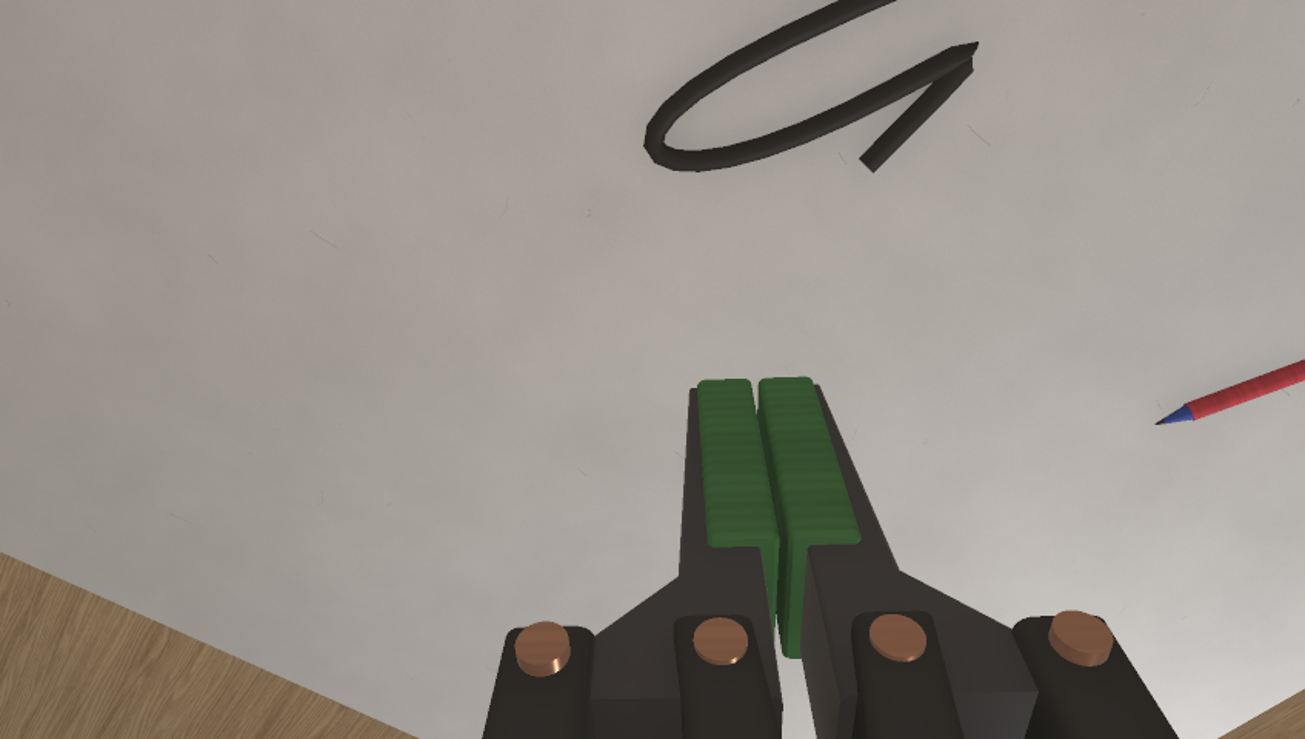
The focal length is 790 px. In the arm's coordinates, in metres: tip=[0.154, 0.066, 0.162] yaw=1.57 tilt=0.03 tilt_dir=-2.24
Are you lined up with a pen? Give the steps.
Pen: pixel (1238, 393)
Where the gripper would land: (715, 143)
Offset right in the image ~ 0.191 m
Offset up in the image ~ -0.097 m
Image right, in the arm's axes = (cos(yaw), sin(yaw)) = (cos(1.57), sin(1.57)) = (0.001, 1.000)
Image up, in the arm's axes = (-sin(yaw), cos(yaw)) = (-1.000, 0.001)
Move = offset right * image right + offset up * image up = 0.191 * (0.001, 1.000) + (-0.097) * (-1.000, 0.001) = (0.097, 0.191) m
Target = tip + move = (0.154, 0.066) + (0.097, 0.191) = (0.251, 0.257) m
Length of the move = sqrt(0.097**2 + 0.191**2) = 0.214 m
Lined up (within 0.02 m)? 0.214 >= 0.02, so no
